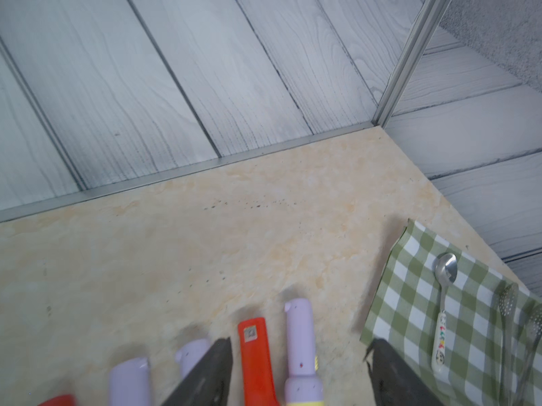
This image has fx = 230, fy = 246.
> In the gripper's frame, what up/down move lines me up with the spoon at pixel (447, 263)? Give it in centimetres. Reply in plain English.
The TCP, moving up or down in the gripper frame to center on the spoon at pixel (447, 263), needs to go 14.7 cm down.
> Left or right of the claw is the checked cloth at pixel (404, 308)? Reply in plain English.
right
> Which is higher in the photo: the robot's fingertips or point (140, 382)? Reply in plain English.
In the photo, the robot's fingertips appear higher than point (140, 382).
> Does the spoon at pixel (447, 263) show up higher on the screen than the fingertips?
Yes.
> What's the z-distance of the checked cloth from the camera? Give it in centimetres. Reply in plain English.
Looks like 34.1 cm.
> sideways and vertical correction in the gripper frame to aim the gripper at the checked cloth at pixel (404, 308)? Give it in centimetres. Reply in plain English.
The gripper should go 16.6 cm to the right and 18.2 cm down.
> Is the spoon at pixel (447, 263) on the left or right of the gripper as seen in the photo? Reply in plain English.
It's right for the spoon at pixel (447, 263).
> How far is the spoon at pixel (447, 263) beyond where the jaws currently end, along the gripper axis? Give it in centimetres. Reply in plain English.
23.9 cm or so.
